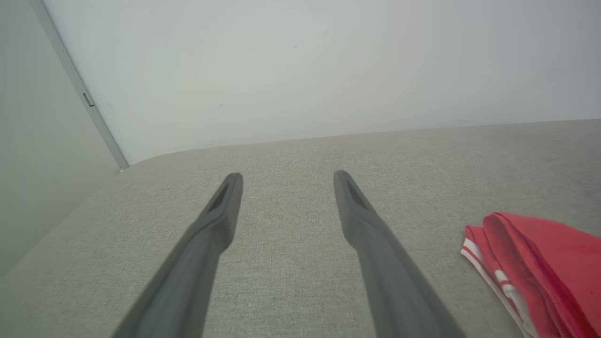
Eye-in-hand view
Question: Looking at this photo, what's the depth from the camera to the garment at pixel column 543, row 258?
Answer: approx. 14.5 cm

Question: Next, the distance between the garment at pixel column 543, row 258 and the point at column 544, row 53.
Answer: approx. 65.9 cm

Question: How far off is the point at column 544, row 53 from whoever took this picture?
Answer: approx. 52.2 cm

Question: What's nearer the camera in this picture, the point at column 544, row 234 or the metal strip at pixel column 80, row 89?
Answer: the point at column 544, row 234

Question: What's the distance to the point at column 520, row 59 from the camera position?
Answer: approx. 53.2 cm

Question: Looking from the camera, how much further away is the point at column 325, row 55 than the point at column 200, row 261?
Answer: approx. 47.6 cm

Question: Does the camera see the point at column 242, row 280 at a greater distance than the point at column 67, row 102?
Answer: no

